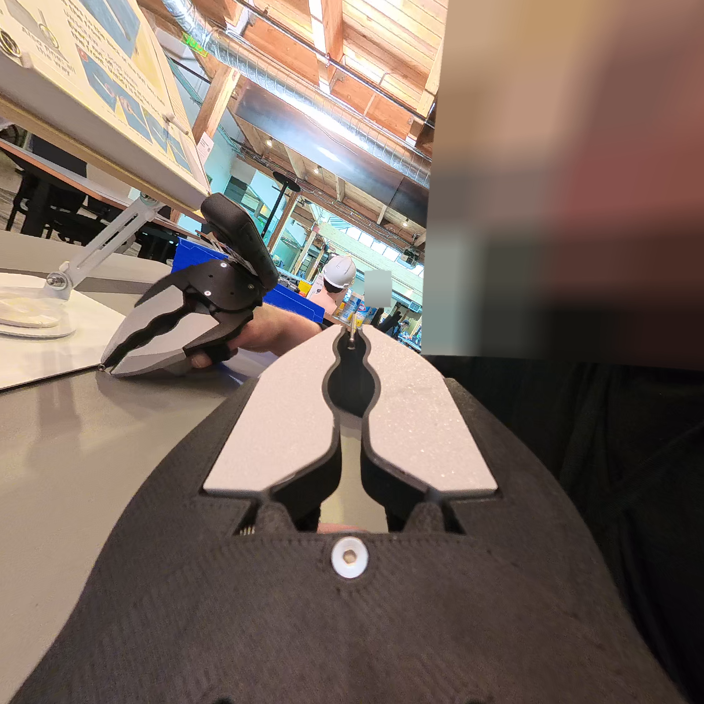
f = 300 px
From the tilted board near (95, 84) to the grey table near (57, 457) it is 10.3 in.
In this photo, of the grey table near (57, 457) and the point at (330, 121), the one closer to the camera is the grey table near (57, 457).
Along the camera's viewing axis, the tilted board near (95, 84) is 8.5 in out.
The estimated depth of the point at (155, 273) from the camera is 25.4 in.
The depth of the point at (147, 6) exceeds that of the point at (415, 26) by 32.0 in.
